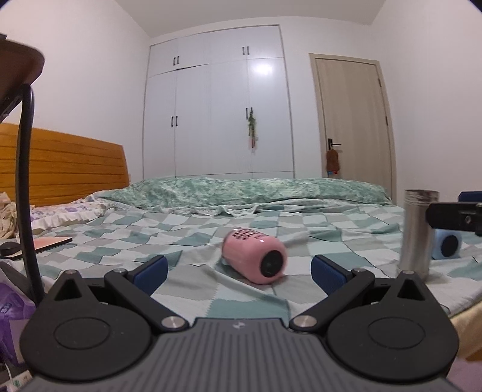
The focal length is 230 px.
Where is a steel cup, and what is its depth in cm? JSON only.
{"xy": [417, 234], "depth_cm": 27.3}
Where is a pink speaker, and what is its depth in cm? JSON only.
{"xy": [255, 259], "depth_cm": 34.4}
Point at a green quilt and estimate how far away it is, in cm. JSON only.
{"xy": [241, 190], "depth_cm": 127.8}
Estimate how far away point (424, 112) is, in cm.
155.6
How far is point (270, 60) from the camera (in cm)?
232.3
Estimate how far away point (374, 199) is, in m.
1.13
